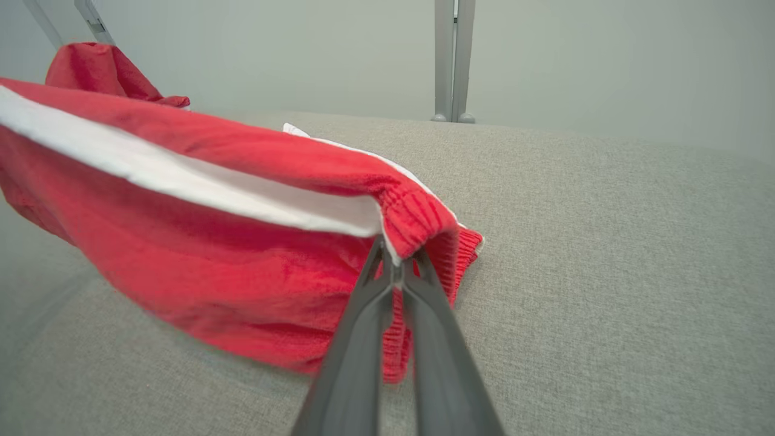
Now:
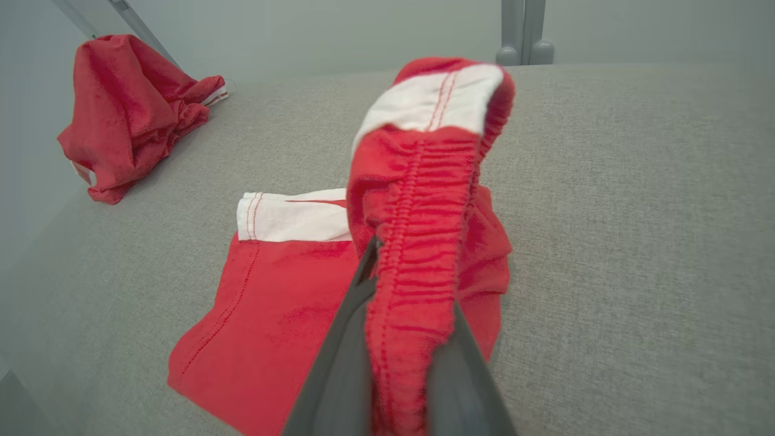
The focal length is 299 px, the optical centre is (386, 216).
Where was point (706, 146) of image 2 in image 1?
[548, 173]
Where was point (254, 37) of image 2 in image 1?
[224, 76]
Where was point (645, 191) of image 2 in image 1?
[503, 197]
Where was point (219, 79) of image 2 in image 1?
[185, 99]
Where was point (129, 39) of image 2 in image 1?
[112, 48]
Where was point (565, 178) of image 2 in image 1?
[452, 187]
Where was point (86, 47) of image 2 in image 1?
[70, 47]
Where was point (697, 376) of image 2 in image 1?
[523, 309]
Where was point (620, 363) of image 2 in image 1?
[471, 300]
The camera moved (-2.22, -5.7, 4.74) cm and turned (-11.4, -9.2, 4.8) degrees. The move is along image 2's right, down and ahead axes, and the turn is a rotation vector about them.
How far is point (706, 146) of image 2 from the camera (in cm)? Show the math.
In image 1: (548, 173)
Lens distortion: too large to triangulate
Depth by eye: about 18.0 cm
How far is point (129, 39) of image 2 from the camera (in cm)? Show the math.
In image 1: (112, 48)
Lens distortion: too large to triangulate
Depth by eye: about 29.3 cm
